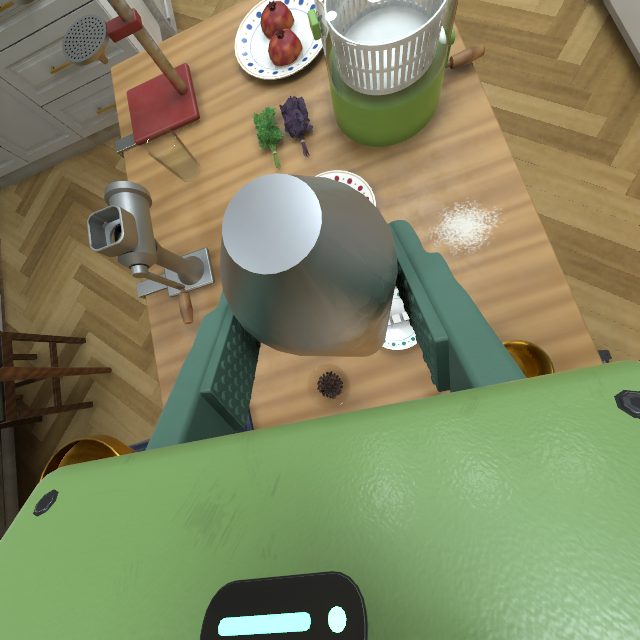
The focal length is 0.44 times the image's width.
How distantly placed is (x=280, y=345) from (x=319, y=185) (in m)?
0.046

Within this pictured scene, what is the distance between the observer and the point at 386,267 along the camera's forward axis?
8.6 cm

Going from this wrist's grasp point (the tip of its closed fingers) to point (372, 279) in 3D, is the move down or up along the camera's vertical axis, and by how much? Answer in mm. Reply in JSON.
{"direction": "down", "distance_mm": 19}

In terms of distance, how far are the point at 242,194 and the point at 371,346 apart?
0.132m

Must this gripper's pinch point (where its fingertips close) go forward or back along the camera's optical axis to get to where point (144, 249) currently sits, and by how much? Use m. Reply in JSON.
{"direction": "forward", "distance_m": 0.374}

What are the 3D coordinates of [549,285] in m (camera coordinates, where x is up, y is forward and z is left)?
(0.063, 0.545, -0.418)

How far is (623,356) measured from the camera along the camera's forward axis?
1278 millimetres

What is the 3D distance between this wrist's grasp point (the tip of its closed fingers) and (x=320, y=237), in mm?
78

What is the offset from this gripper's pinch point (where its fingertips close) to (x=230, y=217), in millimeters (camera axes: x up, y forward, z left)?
(-6, -73, 21)

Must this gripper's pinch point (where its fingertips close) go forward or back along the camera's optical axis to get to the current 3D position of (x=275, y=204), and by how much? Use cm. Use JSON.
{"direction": "back", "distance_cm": 7.5}

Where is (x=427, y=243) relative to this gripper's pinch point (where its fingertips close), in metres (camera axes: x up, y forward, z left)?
(0.124, 0.457, -0.216)

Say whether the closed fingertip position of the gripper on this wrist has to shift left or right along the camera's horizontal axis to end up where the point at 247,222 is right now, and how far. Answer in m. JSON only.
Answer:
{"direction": "left", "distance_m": 0.017}

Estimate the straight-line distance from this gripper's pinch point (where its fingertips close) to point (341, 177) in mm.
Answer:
575

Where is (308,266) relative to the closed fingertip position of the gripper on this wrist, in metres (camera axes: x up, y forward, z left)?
(-0.018, -0.076, 0.003)

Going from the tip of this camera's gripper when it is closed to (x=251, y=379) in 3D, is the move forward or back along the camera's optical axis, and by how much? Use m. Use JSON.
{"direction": "back", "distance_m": 0.035}

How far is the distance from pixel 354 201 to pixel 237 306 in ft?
0.145

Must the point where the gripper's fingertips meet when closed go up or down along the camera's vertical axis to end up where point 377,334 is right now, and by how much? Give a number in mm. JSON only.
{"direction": "down", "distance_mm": 37}

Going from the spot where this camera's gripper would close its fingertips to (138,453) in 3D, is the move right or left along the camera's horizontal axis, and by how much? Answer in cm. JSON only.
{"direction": "left", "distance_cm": 3.5}

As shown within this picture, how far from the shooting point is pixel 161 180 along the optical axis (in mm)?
760

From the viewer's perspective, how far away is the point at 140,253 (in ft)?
1.681
